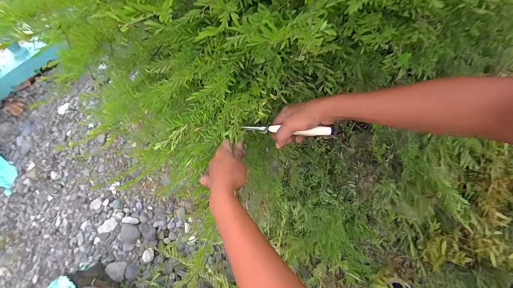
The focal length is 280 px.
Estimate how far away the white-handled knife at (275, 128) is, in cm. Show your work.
Opposite edges: (242, 128), (333, 130)
True span across the view ≈ 15.4 cm
Span in the image = √((333 - 242)² + (130 - 128)²) = 91 px
Depth = focal length · true span / span in the image = 280 · 15.4 / 91 = 47.4 cm
